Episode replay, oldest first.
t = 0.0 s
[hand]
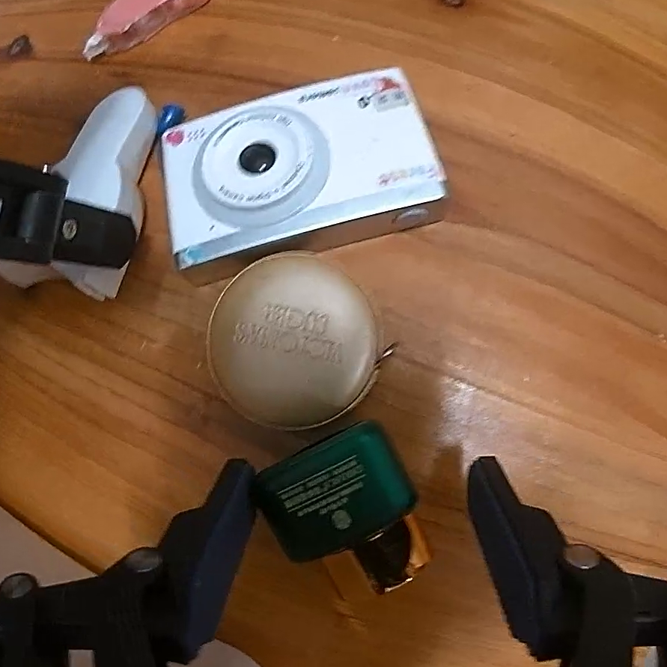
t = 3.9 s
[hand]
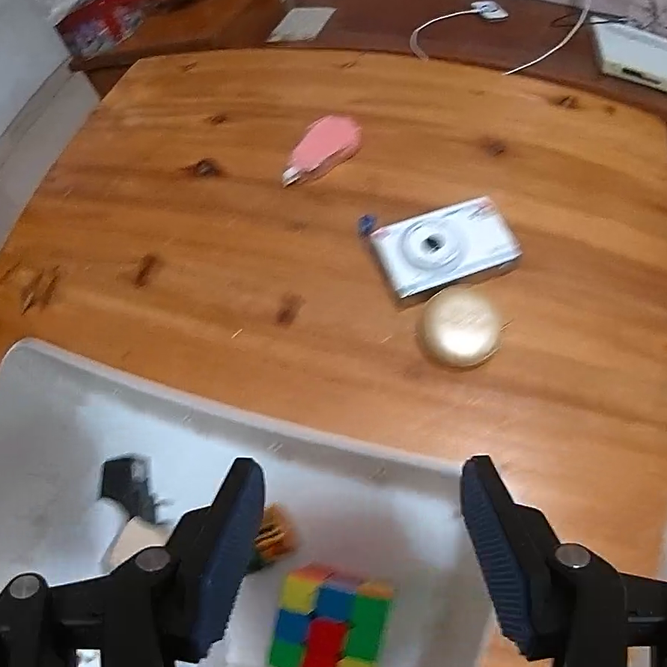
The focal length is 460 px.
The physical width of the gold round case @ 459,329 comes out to 0.053 metres.
